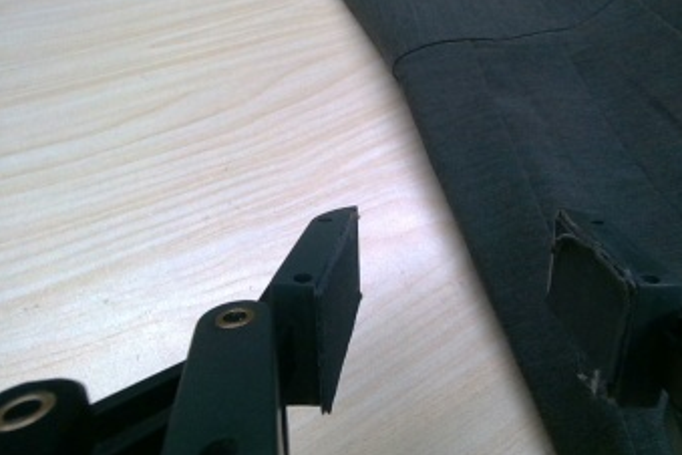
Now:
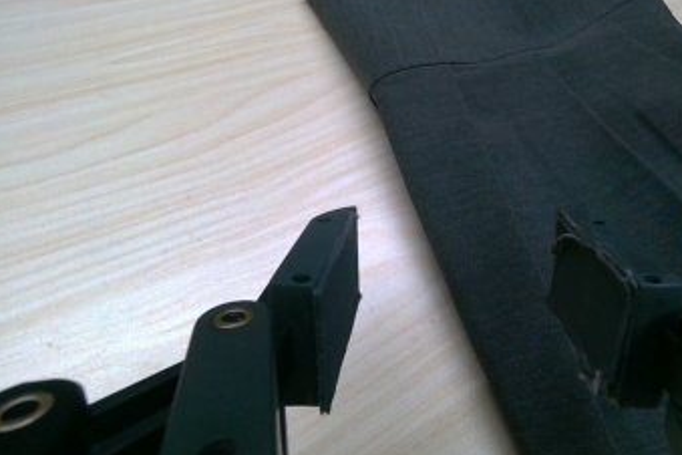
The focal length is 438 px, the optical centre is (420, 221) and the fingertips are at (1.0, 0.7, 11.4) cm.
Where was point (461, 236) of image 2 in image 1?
[479, 207]
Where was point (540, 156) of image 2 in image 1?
[556, 130]
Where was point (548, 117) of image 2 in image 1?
[564, 96]
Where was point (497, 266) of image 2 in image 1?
[512, 235]
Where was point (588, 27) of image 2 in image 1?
[611, 3]
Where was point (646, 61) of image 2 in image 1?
[666, 42]
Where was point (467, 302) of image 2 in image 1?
[484, 270]
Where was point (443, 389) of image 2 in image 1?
[474, 345]
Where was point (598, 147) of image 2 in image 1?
[612, 127]
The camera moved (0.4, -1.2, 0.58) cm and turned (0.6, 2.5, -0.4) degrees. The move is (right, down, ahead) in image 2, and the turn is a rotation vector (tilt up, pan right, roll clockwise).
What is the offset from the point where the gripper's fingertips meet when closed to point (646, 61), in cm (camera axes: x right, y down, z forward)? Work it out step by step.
In image 1: (666, 42)
Lens distortion: small
Without the rotation = (666, 42) rotated by (-0.6, -2.5, 0.4) degrees = (642, 53)
Parallax in y = 53 - 61 = -8 px, too small to triangulate
Depth ≈ 26.1 cm
Right of the camera ≈ 13.6 cm
Down from the camera ≈ -9.7 cm
Offset = (right, down, depth) - fingertips = (13.6, -9.7, 26.1) - (1.0, 0.7, 11.4) = (12.6, -10.4, 14.7) cm
Between the fingers? no
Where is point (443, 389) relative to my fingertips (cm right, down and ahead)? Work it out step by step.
In image 1: (474, 345)
Lens distortion: small
Without the rotation = (474, 345) rotated by (-0.6, -2.5, 0.4) degrees = (454, 350)
Parallax in y = 350 - 389 = -39 px
Pixels from centre = 350 - 221 = 129 px
Depth = (focal length × move down - pixels from centre × move ahead) / parallax = (438 × (-1.2) - 129 × 0.58) / (-39) = (-525.6 - 74.82) / (-39) = -600.42 / (-39) = 15.4 cm
Right of the camera = (x - centre x) × depth / focal length = (443 - 420) × 15.4 / 438 = 0.8 cm
Down from the camera = (y - centre y) × depth / focal length = (389 - 221) × 15.4 / 438 = 5.9 cm
Offset = (right, down, depth) - fingertips = (0.8, 5.9, 15.4) - (1.0, 0.7, 11.4) = (-0.2, 5.2, 4.0) cm
Between the fingers? no
